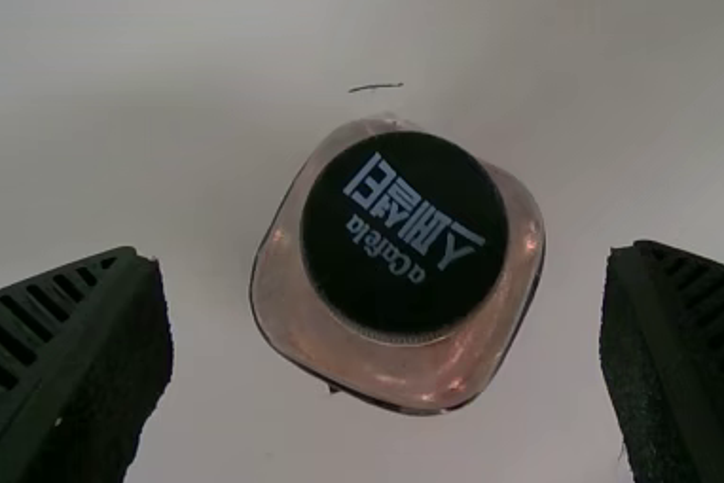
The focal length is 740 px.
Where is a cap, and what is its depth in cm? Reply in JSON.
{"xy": [404, 218], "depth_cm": 13.3}
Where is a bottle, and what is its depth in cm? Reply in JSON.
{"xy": [395, 275], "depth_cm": 13.0}
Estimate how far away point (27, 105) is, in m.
0.31
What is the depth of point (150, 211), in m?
0.30
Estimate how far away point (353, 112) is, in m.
0.32
